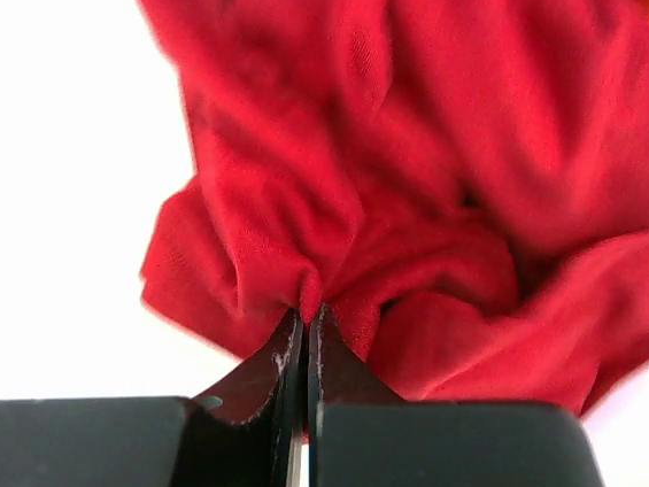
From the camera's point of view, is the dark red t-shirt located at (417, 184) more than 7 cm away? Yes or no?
Yes.
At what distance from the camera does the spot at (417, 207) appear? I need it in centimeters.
15.6 cm.
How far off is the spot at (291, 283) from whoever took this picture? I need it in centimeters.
13.1 cm.
